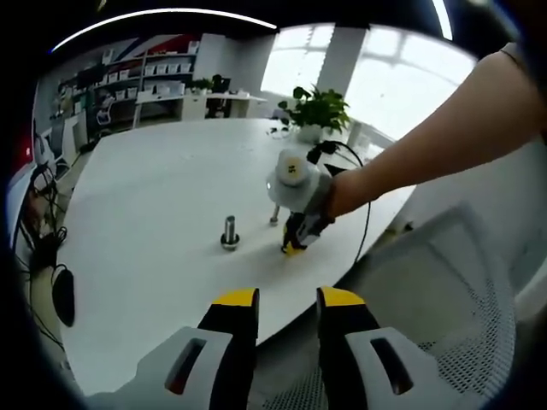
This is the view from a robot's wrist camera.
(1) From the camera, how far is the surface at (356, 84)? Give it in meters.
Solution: Depth: 2.266 m.
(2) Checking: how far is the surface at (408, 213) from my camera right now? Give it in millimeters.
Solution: 1898 mm.
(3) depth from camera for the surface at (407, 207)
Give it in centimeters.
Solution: It's about 189.2 cm away.
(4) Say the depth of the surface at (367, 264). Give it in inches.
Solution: 14.8 in, roughly.
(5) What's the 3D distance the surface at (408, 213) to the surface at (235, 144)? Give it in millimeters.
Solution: It comes to 2139 mm.
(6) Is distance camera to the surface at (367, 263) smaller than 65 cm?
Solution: Yes.
